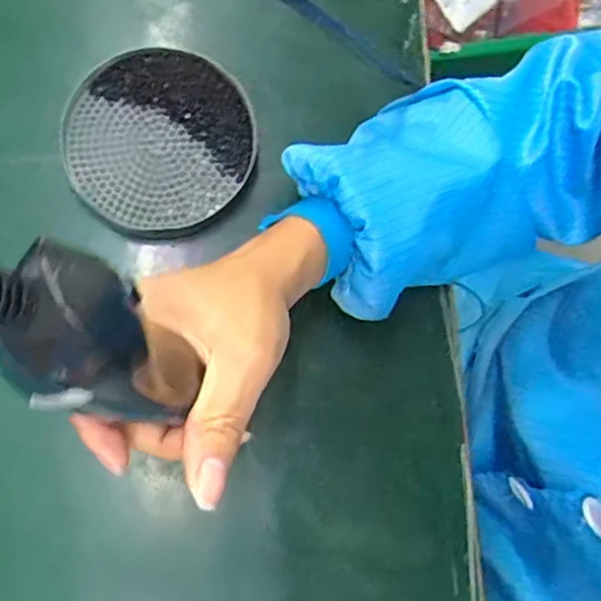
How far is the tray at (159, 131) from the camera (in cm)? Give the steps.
Opposite edges: (61, 142), (257, 142)
True size ≈ 11.7 cm
Size in the image = 257 - 61 = 196 px
Focal length ≈ 640 px
Distance = focal length × true size / size in the image = 640 × 11.7 / 196 = 38.2 cm
